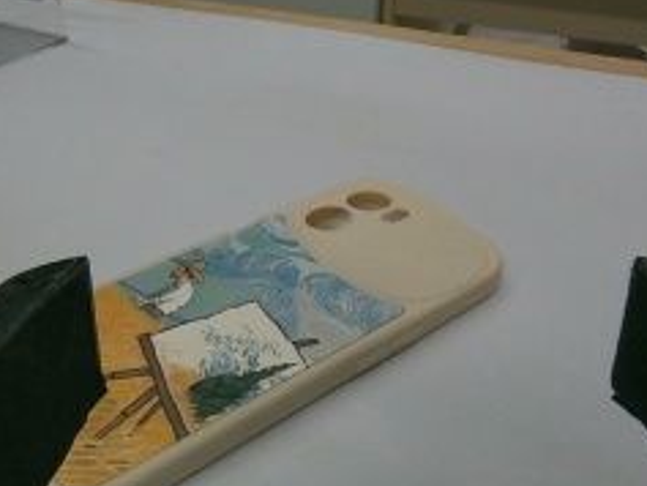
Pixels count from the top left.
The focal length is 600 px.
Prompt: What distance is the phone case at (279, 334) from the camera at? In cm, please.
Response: 18.8 centimetres

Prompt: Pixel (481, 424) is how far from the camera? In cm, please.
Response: 17.4 centimetres

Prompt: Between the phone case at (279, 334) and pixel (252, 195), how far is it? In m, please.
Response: 0.101 metres

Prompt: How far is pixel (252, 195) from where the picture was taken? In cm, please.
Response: 27.3 centimetres

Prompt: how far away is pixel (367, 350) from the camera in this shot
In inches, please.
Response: 7.4 inches

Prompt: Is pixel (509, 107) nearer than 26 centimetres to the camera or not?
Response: no

